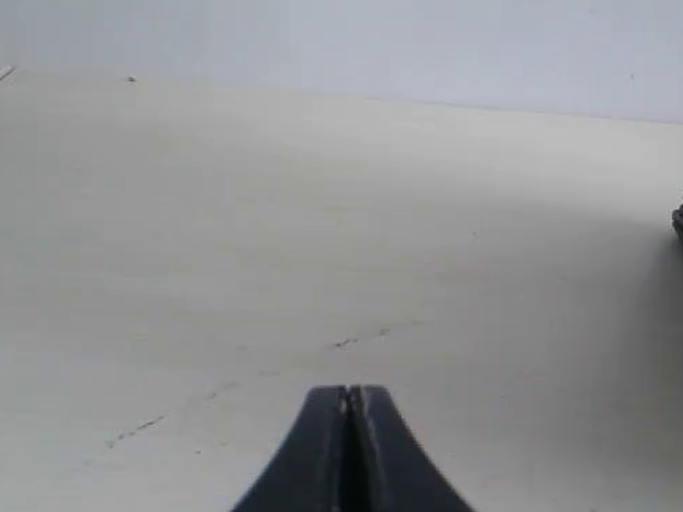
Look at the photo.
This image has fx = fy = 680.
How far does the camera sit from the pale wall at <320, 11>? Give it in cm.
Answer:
60.6 cm.
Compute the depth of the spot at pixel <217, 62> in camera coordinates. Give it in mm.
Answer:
634 mm or so.
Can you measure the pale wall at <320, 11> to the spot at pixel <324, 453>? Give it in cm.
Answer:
Looks like 57.0 cm.
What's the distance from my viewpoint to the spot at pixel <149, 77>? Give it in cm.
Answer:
Estimated at 63.7 cm.
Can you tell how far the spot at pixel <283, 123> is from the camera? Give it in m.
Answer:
It's roughly 0.568 m from the lens.
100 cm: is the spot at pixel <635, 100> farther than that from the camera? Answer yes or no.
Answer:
no
